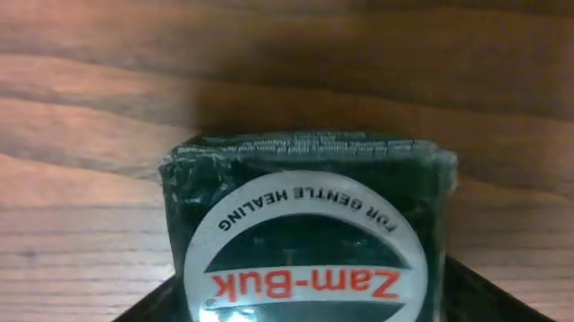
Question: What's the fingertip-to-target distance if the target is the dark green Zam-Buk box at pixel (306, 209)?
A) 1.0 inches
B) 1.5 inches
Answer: B)

